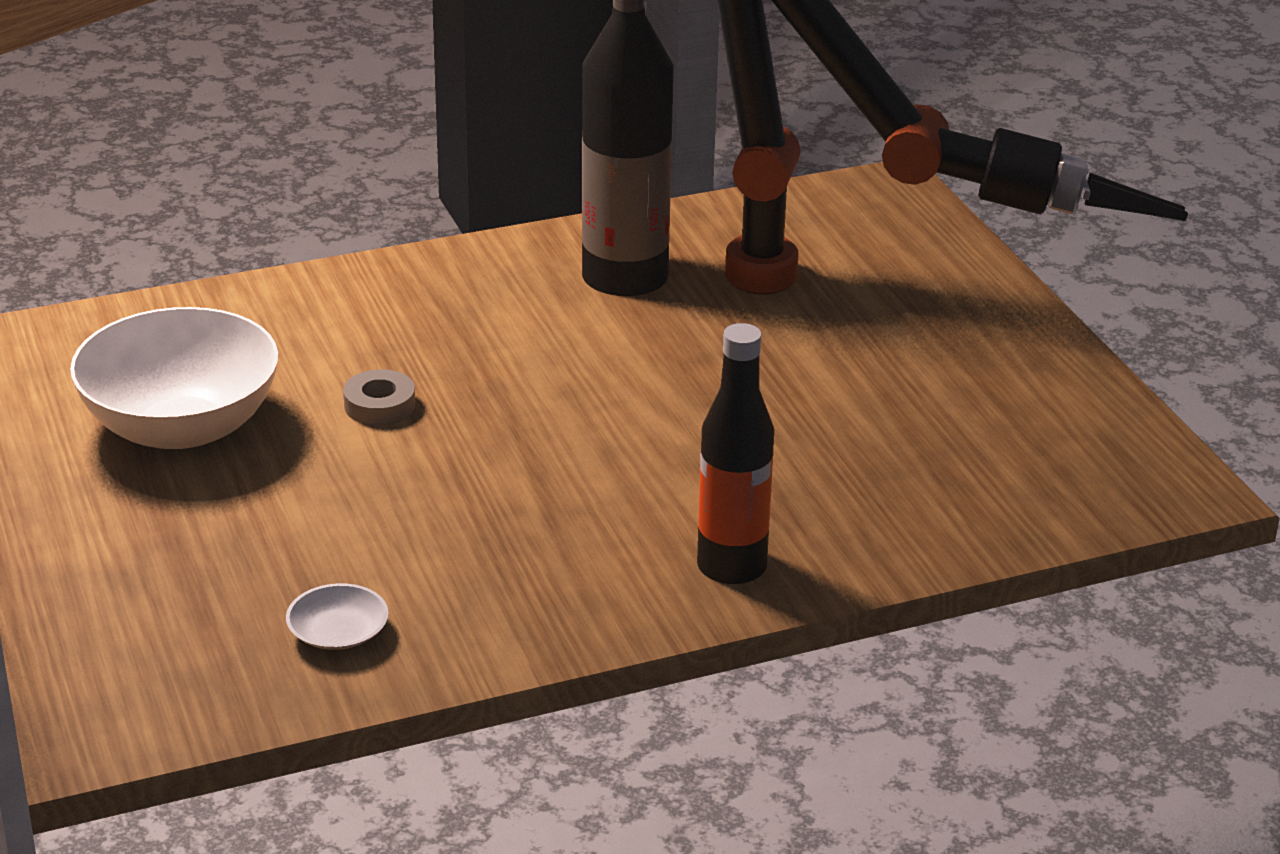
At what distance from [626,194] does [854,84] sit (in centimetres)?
24.9

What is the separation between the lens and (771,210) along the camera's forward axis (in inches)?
96.95

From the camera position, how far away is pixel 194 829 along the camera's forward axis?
3.180 meters

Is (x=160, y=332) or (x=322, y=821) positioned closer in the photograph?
(x=160, y=332)

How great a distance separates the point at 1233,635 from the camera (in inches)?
139.46

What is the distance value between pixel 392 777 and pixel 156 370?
107.4 centimetres

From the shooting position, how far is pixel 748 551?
2.090m

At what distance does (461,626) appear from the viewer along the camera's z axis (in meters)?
2.053

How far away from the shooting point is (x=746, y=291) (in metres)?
2.502

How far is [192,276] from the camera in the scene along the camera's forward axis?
14.192 feet

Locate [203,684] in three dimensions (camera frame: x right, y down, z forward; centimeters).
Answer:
(-34.8, 20.5, 198.7)

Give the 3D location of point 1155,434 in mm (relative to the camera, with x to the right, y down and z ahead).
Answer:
(477, 7, 2304)

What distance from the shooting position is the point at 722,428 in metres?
2.029

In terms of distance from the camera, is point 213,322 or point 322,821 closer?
point 213,322

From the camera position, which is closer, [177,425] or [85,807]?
[85,807]

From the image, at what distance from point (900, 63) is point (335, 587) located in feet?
10.585

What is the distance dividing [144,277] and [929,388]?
2273mm
